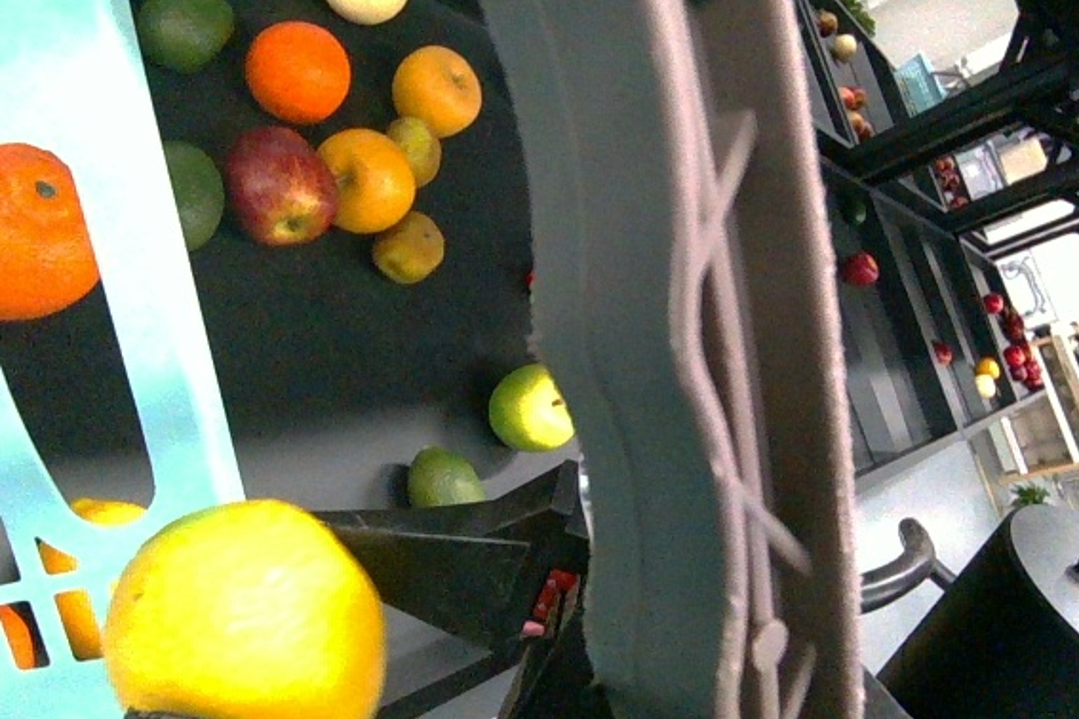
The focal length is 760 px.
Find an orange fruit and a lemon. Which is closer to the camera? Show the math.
Orange fruit: pixel (297, 69), depth ≈ 57.3 cm
Lemon: pixel (248, 621), depth ≈ 13.9 cm
Depths: 13.9 < 57.3
Closer to the camera: lemon
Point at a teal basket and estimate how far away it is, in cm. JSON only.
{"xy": [78, 31], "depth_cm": 17.9}
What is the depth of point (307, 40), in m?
0.579
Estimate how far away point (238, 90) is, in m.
0.583
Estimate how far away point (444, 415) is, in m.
0.637
